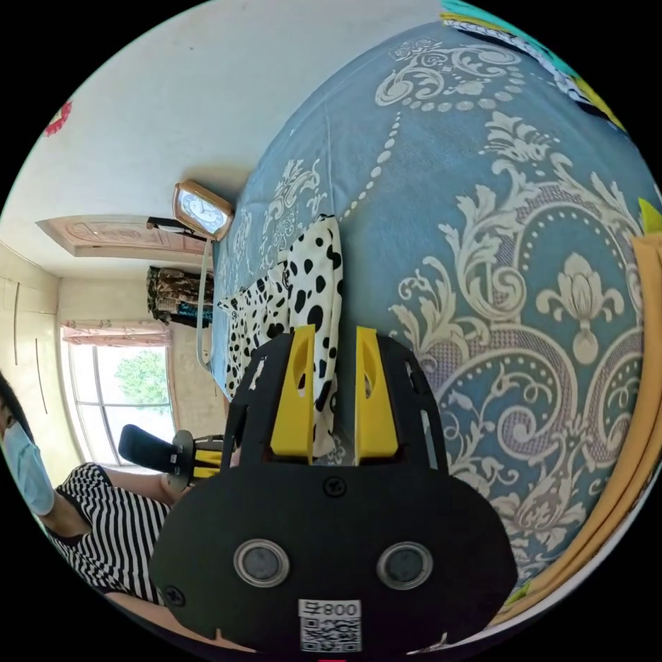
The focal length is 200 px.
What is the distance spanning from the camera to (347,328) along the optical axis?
209 millimetres

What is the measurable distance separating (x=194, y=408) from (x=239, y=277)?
336.1 centimetres

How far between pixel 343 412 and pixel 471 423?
0.13 m

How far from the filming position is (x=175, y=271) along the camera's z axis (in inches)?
74.98

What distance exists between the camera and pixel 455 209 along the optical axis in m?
0.12

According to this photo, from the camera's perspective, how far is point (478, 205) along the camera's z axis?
101 mm

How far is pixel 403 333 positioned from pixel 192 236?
66.19 inches

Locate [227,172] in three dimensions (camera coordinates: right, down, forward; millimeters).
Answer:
(-459, -703, 644)

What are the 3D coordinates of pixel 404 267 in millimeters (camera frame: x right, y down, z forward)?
(62, -53, 157)

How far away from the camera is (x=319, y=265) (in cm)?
22.1

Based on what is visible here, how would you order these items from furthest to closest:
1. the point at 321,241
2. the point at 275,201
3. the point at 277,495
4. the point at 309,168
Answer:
1. the point at 275,201
2. the point at 309,168
3. the point at 321,241
4. the point at 277,495

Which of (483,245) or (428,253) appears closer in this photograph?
(483,245)

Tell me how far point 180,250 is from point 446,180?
2438mm

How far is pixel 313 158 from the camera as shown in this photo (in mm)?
291

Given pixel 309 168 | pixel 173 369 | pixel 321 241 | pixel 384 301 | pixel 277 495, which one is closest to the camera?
pixel 277 495

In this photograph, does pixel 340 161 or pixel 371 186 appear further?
pixel 340 161

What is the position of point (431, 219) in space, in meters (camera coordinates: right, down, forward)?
(0.081, -0.090, 0.134)

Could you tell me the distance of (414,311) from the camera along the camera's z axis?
150 millimetres

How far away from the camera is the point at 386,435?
6.4 cm

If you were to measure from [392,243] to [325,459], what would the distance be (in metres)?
0.26

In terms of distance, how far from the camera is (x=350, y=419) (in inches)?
7.78
